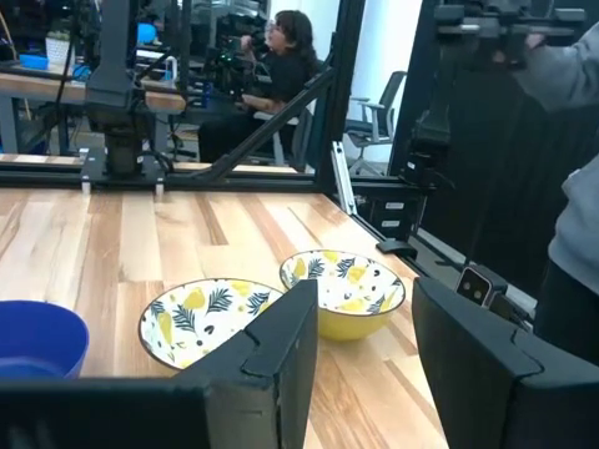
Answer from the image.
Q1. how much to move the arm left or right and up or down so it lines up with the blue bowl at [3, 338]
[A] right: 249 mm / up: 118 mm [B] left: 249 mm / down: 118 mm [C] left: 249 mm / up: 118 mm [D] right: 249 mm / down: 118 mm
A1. B

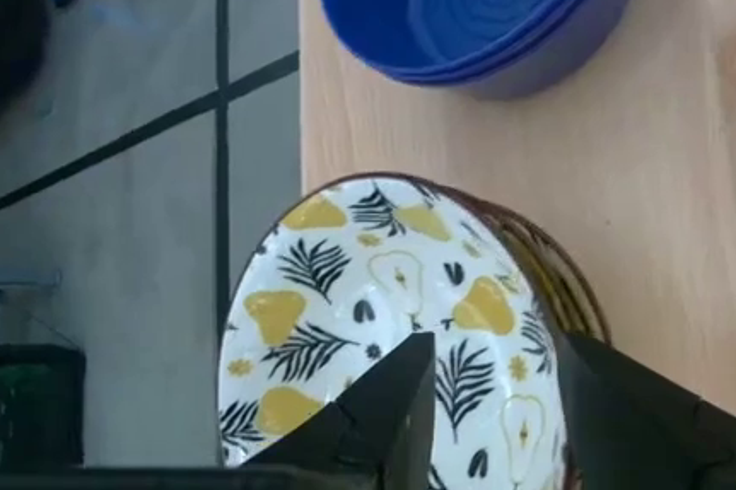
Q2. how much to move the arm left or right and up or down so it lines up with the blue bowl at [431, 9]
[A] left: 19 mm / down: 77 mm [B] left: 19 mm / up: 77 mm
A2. B

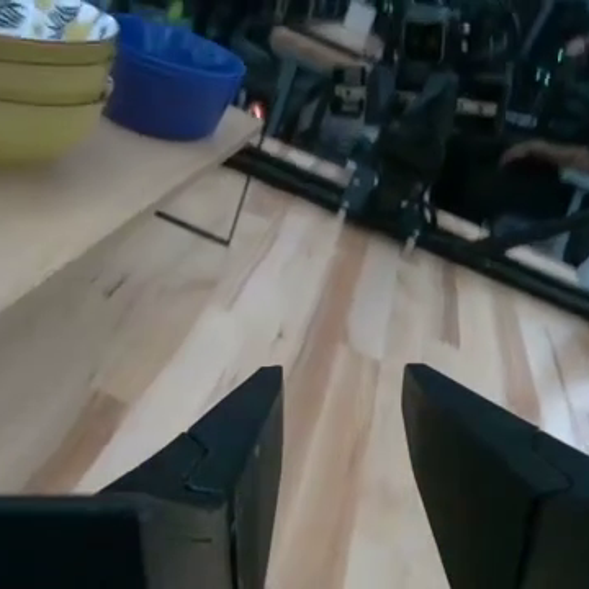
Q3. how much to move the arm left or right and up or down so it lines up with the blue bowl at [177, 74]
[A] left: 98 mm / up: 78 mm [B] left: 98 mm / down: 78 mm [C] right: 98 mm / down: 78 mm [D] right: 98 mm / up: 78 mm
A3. A

